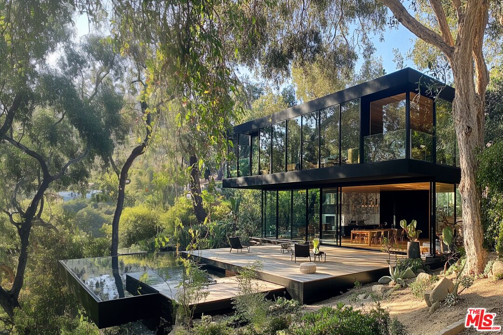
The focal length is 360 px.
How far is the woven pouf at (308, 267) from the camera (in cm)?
935.9
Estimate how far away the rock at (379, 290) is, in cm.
803.1
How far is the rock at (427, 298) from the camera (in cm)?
611.3
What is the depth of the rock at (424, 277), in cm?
733.2
